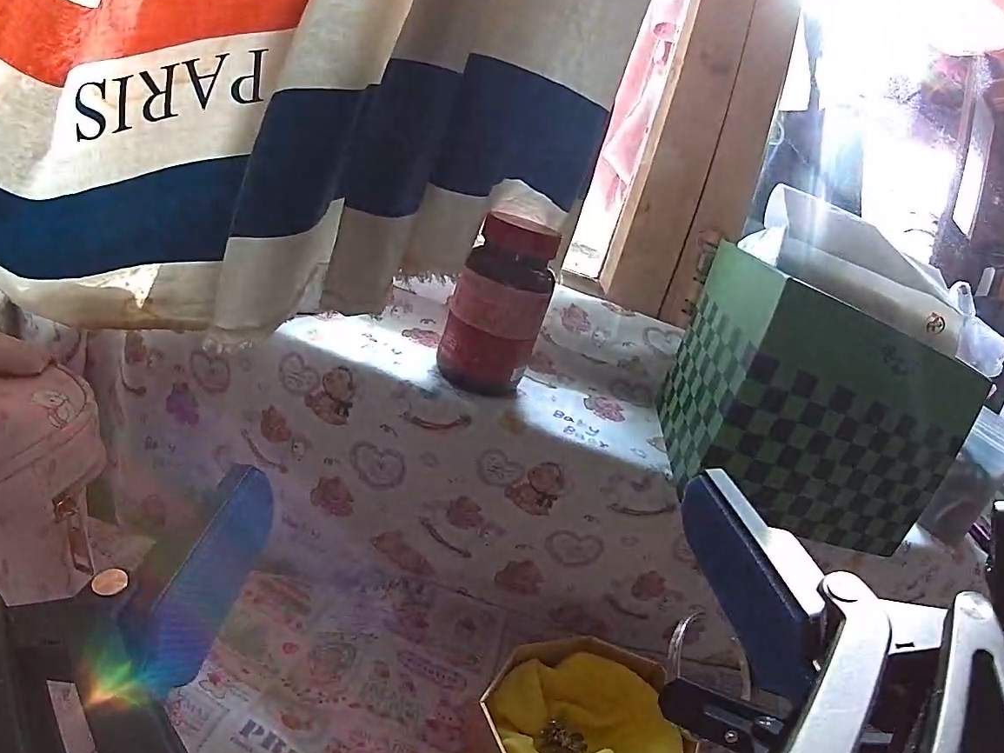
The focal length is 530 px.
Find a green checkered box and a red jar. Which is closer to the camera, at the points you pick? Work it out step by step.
Green checkered box: pixel (835, 422), depth: about 23.2 cm
Red jar: pixel (498, 308), depth: about 30.3 cm
Comparison: 23.2 < 30.3
Closer: green checkered box
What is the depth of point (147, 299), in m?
0.312
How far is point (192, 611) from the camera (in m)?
0.071
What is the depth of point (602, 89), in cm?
25.4
